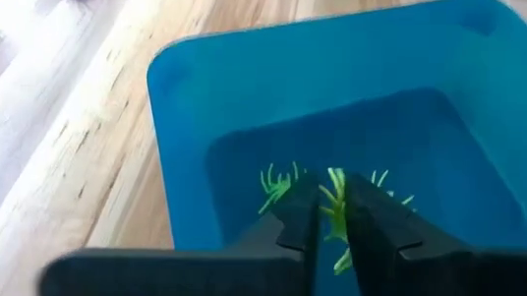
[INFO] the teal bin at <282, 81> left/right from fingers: 2.2 cm to the left
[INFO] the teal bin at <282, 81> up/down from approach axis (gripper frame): 2.3 cm up
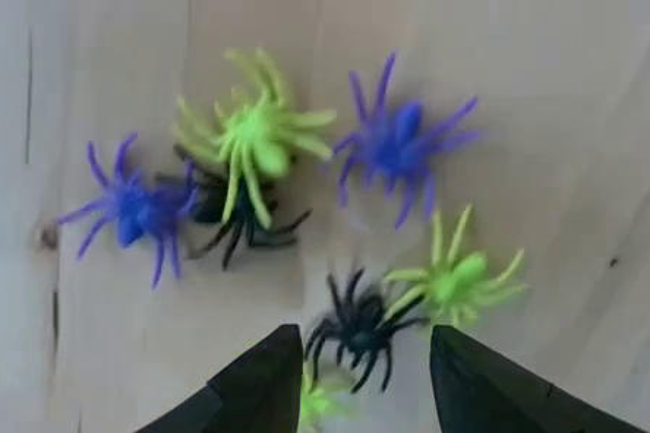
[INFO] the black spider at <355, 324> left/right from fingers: 0.3 cm to the left
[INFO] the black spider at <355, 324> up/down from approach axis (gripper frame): 0.1 cm up
